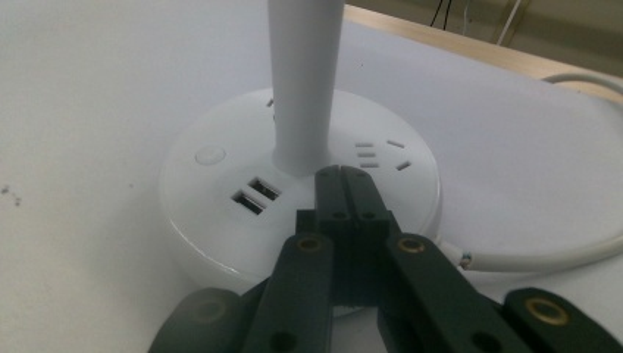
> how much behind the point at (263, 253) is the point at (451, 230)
1.8 inches
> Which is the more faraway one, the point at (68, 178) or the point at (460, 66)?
the point at (460, 66)
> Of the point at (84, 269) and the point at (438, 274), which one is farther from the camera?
the point at (84, 269)
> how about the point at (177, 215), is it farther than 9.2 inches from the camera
no
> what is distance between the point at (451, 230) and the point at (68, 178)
7.4 inches
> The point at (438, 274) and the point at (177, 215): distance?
3.4 inches
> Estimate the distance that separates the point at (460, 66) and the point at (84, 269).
10.9 inches
